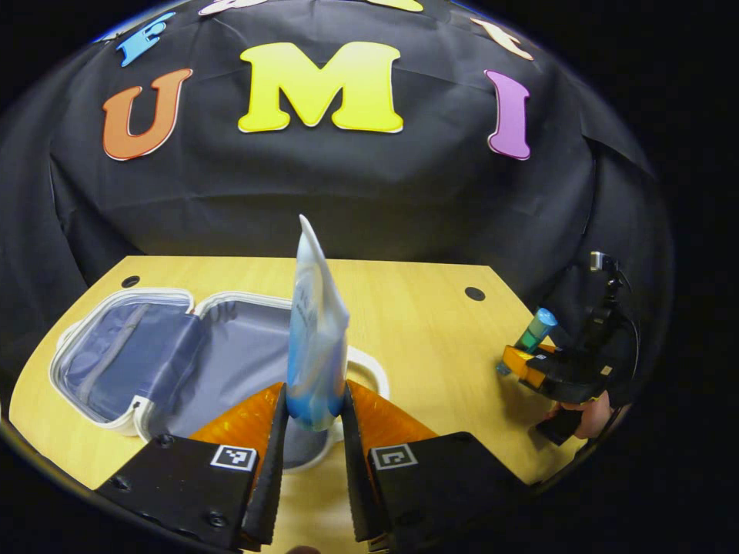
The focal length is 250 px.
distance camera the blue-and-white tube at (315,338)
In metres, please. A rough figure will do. 0.10 m
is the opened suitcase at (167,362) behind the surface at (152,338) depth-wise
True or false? False
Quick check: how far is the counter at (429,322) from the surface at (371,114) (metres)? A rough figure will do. 0.49 m
